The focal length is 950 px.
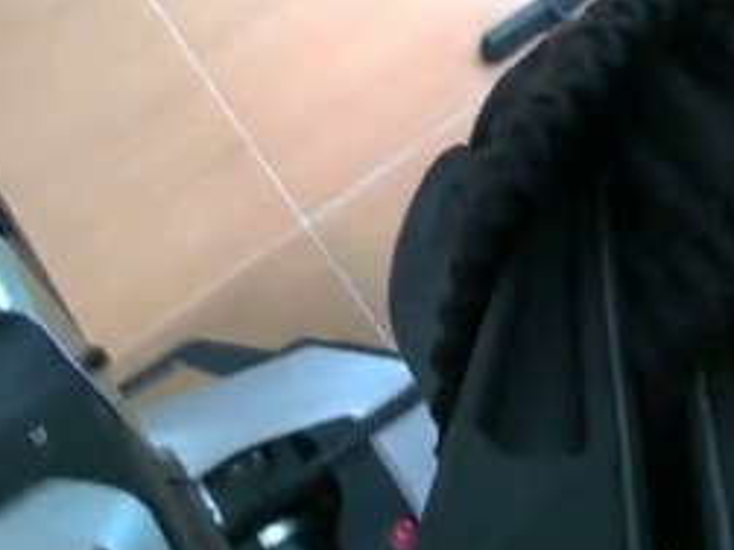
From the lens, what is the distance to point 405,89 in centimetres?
137.4

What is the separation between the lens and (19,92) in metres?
1.492

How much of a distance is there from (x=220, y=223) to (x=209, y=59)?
24.7cm

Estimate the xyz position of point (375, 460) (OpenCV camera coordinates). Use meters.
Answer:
(0.015, 0.196, 1.048)

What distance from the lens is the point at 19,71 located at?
4.913ft

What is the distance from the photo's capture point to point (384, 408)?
104.9cm

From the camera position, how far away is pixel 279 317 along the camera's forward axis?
1.353 meters

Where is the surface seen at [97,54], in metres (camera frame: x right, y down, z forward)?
(-0.385, -0.327, 1.476)

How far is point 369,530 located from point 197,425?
8.55 inches

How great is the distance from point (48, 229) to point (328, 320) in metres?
0.422

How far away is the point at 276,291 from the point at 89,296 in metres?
0.257

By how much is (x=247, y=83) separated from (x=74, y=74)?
25.7 centimetres

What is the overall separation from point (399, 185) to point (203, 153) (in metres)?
0.288

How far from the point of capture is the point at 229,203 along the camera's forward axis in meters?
1.396

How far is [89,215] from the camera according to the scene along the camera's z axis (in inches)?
56.49

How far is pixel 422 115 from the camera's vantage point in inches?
53.61

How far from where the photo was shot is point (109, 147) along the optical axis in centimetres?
144.7

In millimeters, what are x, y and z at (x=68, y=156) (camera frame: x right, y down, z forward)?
(-415, -173, 1457)
